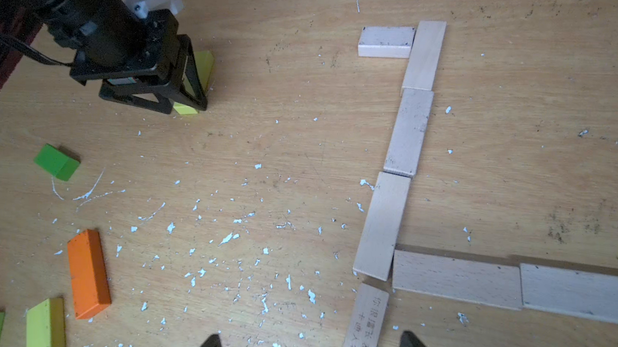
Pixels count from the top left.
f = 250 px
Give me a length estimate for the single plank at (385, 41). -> About 6.0 cm
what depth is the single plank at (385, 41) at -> About 28.8 cm
